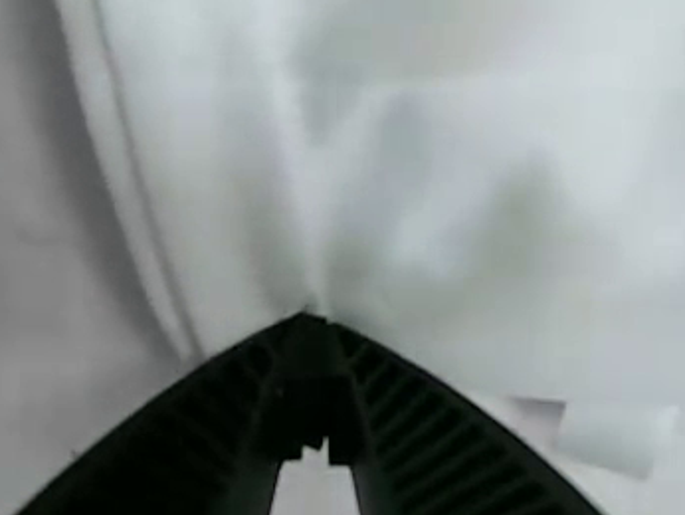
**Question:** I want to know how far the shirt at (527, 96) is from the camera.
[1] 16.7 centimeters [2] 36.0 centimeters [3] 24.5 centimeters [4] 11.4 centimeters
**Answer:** 4

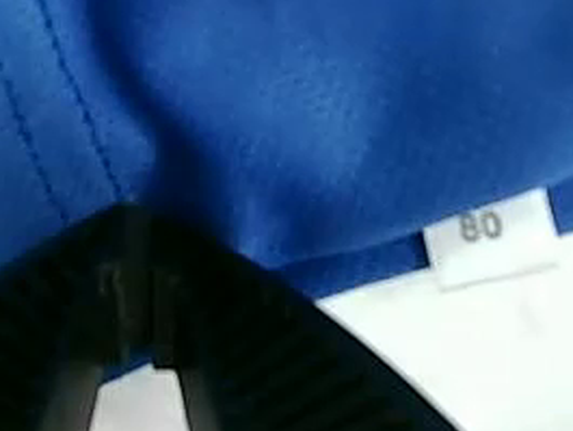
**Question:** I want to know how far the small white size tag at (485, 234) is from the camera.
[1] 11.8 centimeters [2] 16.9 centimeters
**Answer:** 1

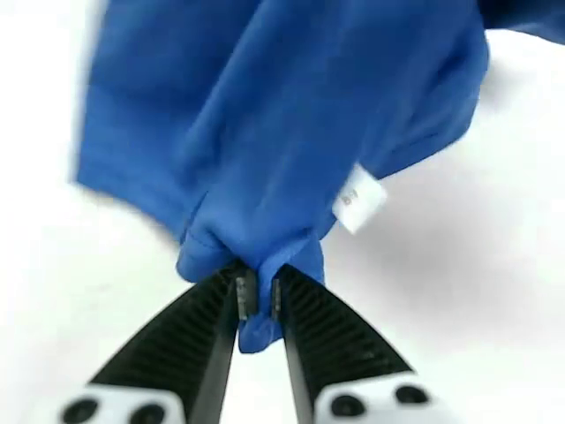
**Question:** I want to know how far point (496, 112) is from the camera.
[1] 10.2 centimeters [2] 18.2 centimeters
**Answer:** 2

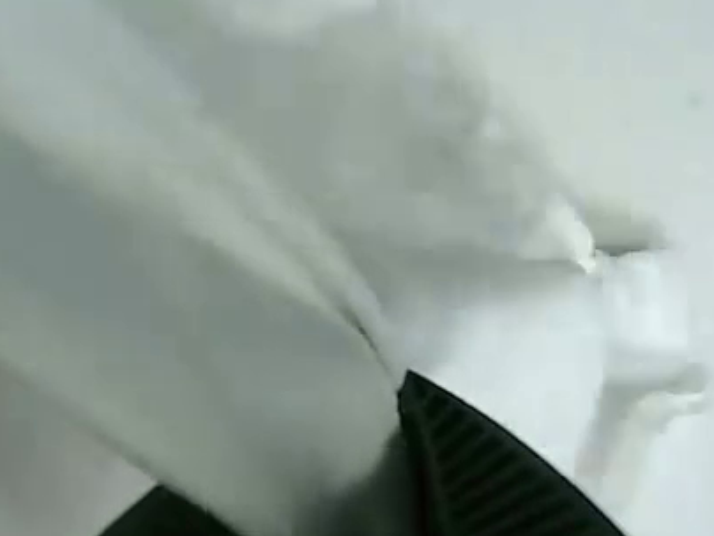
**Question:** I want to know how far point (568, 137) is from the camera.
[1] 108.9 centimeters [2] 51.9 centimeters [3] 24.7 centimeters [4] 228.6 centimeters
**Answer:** 3

